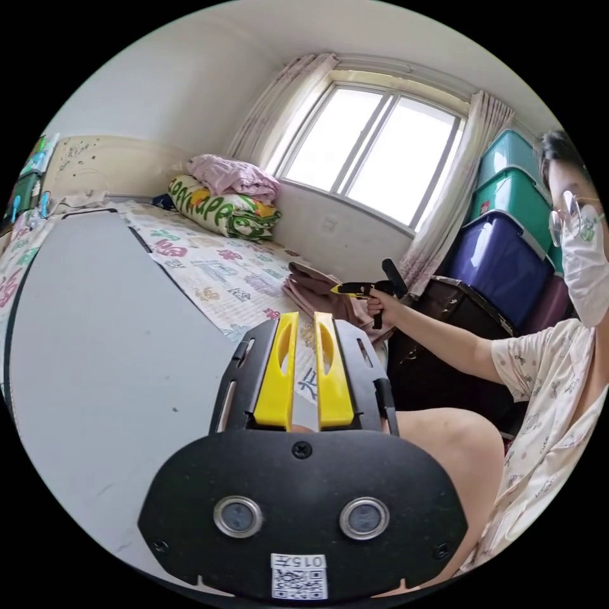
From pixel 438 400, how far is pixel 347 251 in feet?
3.93

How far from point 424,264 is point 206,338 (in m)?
1.23

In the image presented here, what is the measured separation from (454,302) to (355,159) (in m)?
1.60

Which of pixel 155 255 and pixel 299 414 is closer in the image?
pixel 299 414

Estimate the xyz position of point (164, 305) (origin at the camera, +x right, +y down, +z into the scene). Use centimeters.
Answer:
(-32.4, -1.1, 32.6)

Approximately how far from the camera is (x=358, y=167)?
1.32m

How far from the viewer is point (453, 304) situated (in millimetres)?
566

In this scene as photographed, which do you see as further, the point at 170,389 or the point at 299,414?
the point at 299,414

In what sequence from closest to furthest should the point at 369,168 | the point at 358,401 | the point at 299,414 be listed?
the point at 358,401 → the point at 299,414 → the point at 369,168

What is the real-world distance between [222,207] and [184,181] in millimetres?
745

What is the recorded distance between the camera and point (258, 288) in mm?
652

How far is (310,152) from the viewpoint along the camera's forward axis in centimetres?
149.9

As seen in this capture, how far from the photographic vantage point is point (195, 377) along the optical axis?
240 millimetres

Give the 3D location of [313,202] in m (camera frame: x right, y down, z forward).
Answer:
(0.051, -0.938, 1.380)

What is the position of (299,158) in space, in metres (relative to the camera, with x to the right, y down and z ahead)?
(-0.091, -1.702, 1.575)

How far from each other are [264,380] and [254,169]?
1.62m

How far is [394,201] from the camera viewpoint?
1339 millimetres

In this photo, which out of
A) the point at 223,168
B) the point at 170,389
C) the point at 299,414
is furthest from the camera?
the point at 223,168

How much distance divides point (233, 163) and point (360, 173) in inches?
44.94

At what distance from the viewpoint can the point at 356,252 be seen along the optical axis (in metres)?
1.36

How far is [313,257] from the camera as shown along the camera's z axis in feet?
4.96

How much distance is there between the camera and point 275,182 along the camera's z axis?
1302 mm
